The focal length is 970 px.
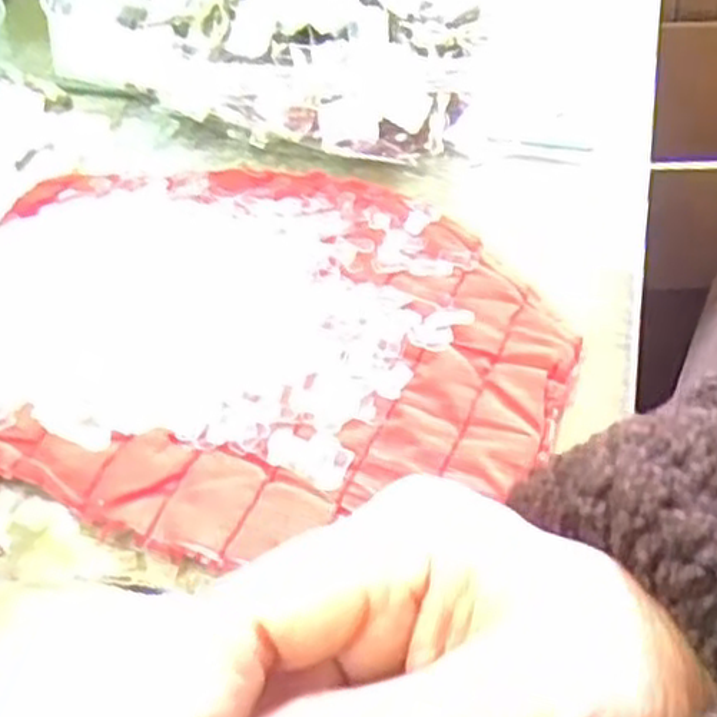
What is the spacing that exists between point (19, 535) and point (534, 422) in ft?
0.603

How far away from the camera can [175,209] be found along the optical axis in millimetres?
455

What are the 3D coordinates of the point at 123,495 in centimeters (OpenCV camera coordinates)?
(-7.9, 4.6, 33.7)

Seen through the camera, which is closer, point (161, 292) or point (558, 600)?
point (558, 600)

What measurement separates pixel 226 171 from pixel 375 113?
0.258ft

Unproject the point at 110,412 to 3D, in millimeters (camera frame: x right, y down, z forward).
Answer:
(-90, 20, 361)

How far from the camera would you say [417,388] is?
0.370 m

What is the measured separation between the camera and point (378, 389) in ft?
1.219

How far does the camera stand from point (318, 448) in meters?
0.353

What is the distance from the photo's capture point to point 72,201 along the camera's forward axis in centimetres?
45.8

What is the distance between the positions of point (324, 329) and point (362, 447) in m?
0.062

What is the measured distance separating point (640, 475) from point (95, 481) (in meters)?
0.200

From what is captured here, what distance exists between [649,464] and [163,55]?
38.7cm

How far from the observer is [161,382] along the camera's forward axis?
1.214 ft

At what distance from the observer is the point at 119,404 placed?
363 mm

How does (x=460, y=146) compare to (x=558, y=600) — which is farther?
(x=460, y=146)

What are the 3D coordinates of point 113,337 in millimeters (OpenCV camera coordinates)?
(-96, -9, 389)

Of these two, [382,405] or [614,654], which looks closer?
[614,654]

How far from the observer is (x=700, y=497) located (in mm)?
204

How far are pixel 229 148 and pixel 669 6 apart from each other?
676 mm

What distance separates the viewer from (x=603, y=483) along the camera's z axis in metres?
0.217

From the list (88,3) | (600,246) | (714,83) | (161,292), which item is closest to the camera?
(161,292)

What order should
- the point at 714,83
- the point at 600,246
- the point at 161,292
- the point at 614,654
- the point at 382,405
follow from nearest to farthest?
the point at 614,654, the point at 382,405, the point at 161,292, the point at 600,246, the point at 714,83
